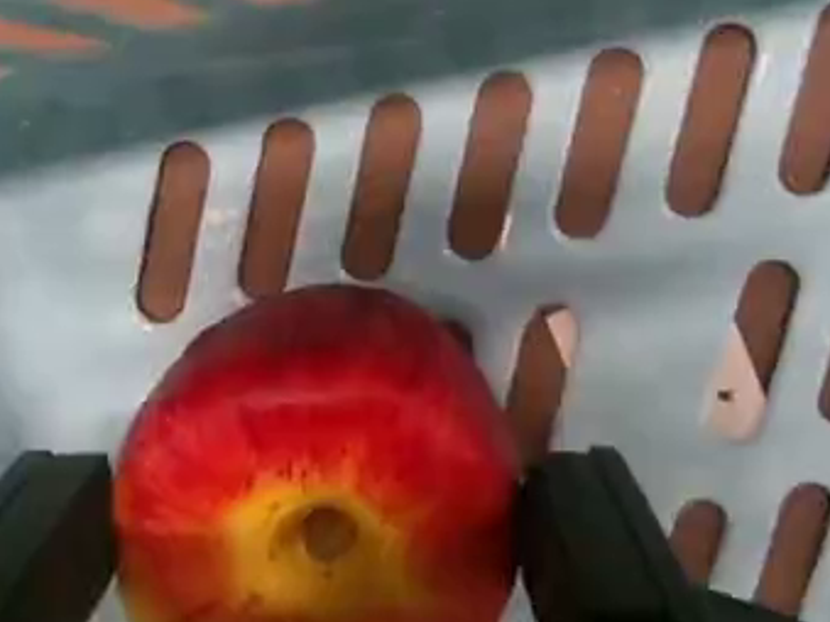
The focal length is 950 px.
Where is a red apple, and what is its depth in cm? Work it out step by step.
Position in the image: (317, 483)
Endpoints: (116, 505), (510, 505)
Size in pixels = 510 - 116 = 394 px
True size ≈ 5.5 cm
Depth = focal length · true size / size in pixels = 950 · 5.5 / 394 = 13.3 cm
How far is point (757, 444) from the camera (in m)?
0.19
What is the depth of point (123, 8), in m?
0.13
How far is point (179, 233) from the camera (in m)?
0.19
